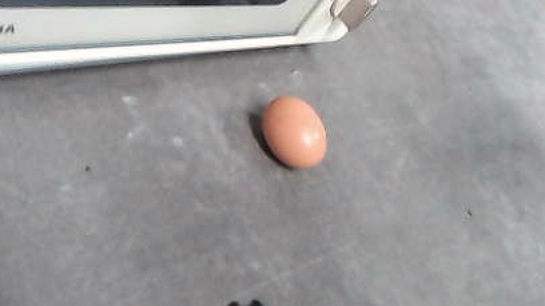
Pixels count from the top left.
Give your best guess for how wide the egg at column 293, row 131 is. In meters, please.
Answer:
0.048 m.
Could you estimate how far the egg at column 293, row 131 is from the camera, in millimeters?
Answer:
451 mm.
